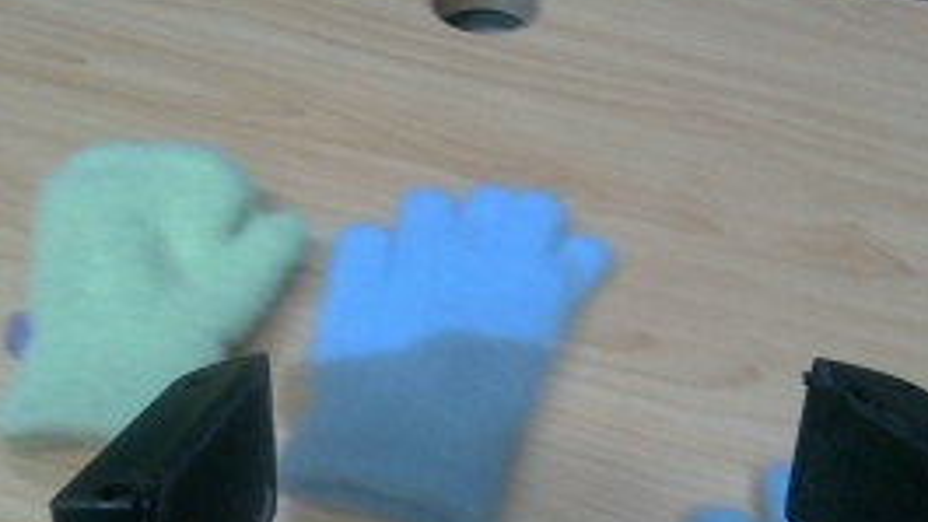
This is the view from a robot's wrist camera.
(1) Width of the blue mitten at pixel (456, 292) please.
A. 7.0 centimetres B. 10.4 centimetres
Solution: A. 7.0 centimetres
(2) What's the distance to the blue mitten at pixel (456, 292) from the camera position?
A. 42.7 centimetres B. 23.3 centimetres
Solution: B. 23.3 centimetres
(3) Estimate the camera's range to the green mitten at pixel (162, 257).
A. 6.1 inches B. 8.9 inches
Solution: B. 8.9 inches
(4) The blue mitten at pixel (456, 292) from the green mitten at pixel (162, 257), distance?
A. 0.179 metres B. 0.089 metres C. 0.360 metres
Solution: B. 0.089 metres
